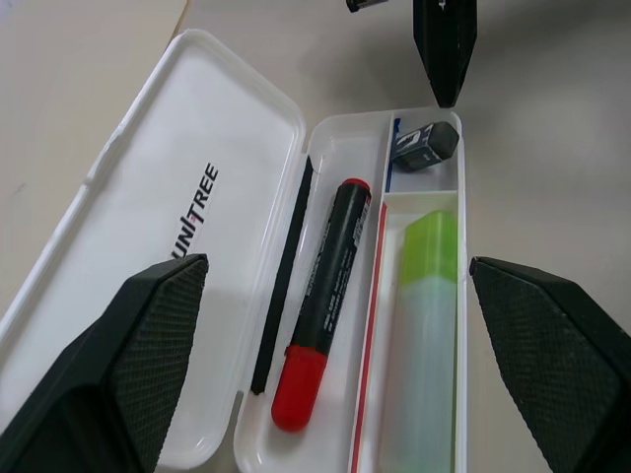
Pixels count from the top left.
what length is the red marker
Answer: 11.1cm
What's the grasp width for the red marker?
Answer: 1.5cm
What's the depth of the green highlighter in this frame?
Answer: 13.9cm
